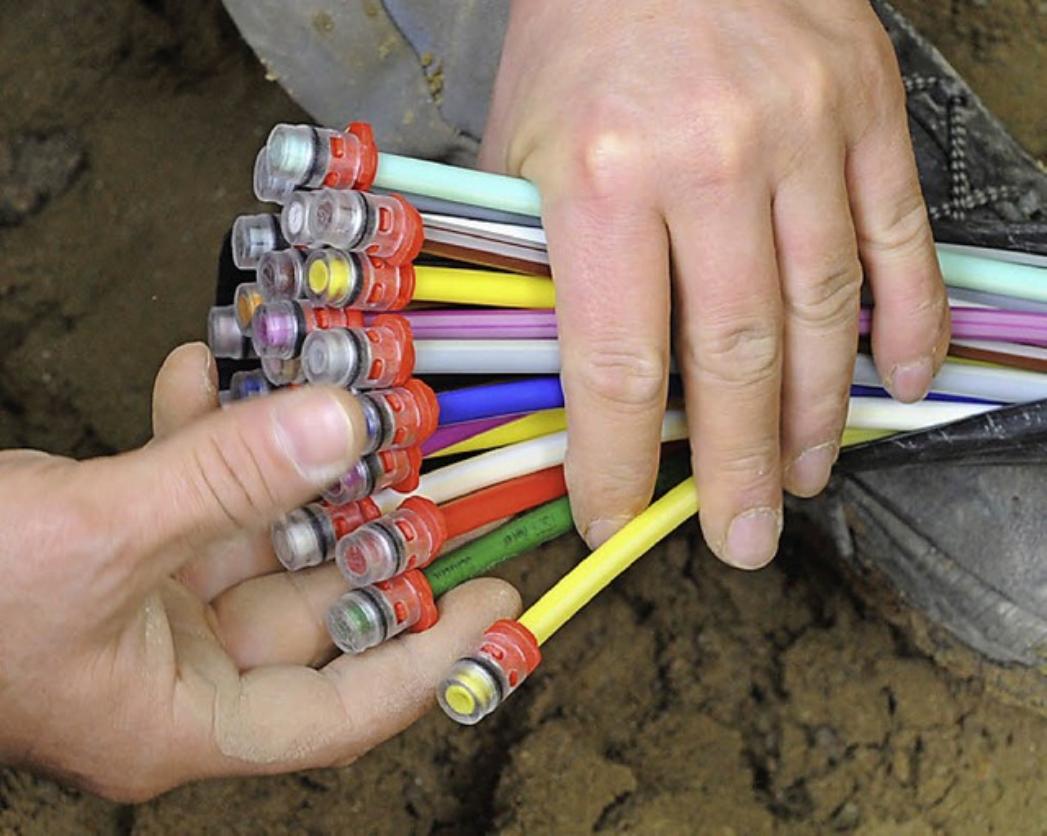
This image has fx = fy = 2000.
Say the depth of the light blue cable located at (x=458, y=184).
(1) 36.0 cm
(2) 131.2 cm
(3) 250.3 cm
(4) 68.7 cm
(1) 36.0 cm
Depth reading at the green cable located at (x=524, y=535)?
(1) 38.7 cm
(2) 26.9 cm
(1) 38.7 cm
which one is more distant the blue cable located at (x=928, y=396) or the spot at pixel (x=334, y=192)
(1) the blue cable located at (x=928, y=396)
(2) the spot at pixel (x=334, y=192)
(1) the blue cable located at (x=928, y=396)
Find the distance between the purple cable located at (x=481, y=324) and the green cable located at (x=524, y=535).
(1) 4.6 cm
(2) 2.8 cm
(1) 4.6 cm
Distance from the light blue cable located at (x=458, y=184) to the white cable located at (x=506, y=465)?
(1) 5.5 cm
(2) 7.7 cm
(1) 5.5 cm
